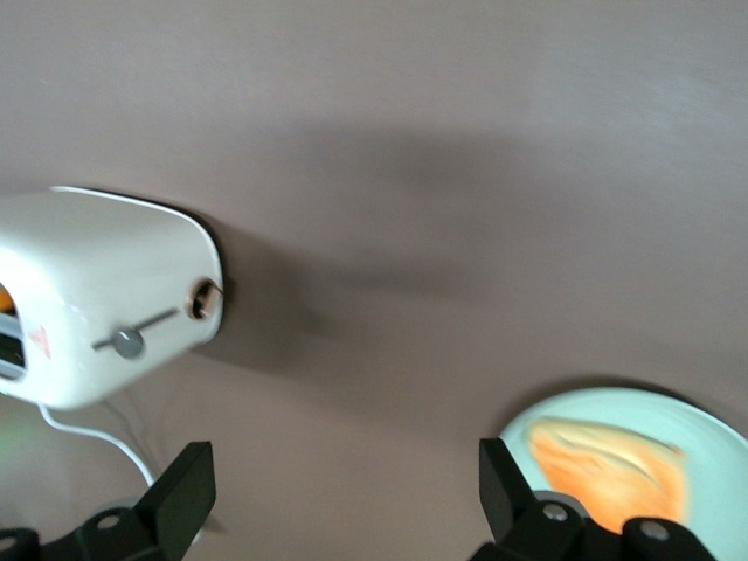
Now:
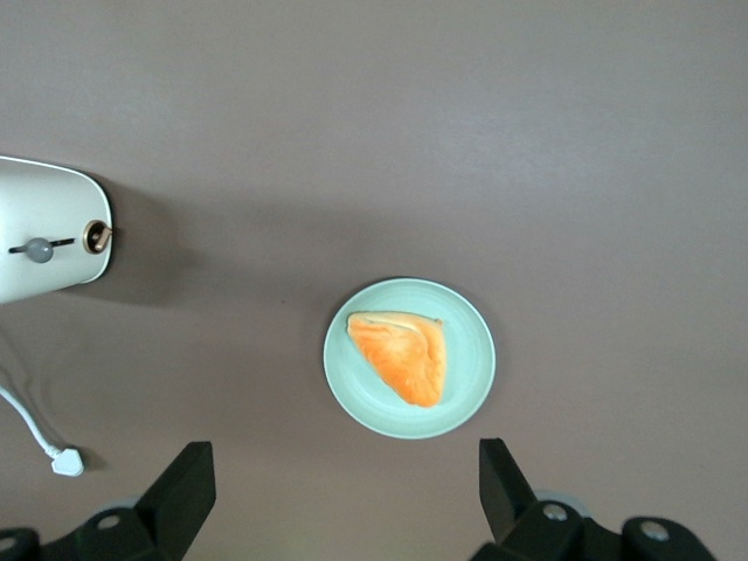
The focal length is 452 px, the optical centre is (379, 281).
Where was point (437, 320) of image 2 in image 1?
[675, 448]
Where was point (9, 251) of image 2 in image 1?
[95, 348]
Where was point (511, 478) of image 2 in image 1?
on the gripper
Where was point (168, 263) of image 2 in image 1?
[287, 325]
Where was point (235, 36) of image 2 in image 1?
[379, 16]
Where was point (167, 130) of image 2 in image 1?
[285, 156]
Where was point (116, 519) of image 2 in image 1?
on the gripper
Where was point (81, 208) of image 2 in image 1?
[182, 266]
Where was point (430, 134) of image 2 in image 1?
[700, 160]
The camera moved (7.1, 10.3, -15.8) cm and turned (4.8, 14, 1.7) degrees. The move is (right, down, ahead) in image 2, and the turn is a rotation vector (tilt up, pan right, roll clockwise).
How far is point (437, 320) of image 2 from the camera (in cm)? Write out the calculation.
Same point in image 1: (675, 448)
Lens distortion: small
Corrected for the turn = (675, 448) rotated by (-4.8, -14, -1.7) degrees = (548, 463)
Disparity in y = 463 − 320 = 143 px
Pixels from centre = 463 − 281 = 182 px
Depth = (focal length × move down − pixels from centre × move ahead) ÷ disparity = (452 × 10.3 − 182 × (-15.8)) ÷ 143 = (4655.6 − (-2875.6)) ÷ 143 = 7531.2 ÷ 143 = 52.7 cm
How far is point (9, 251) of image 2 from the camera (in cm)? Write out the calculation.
Same point in image 1: (95, 348)
Lens distortion: small
Corrected for the turn = (95, 348) rotated by (-4.8, -14, -1.7) degrees = (-96, 420)
Disparity in y = 420 − 251 = 169 px
Pixels from centre = 420 − 281 = 139 px
Depth = (focal length × move down − pixels from centre × move ahead) ÷ disparity = (452 × 10.3 − 139 × (-15.8)) ÷ 169 = (4655.6 − (-2196.2)) ÷ 169 = 6851.8 ÷ 169 = 40.5 cm
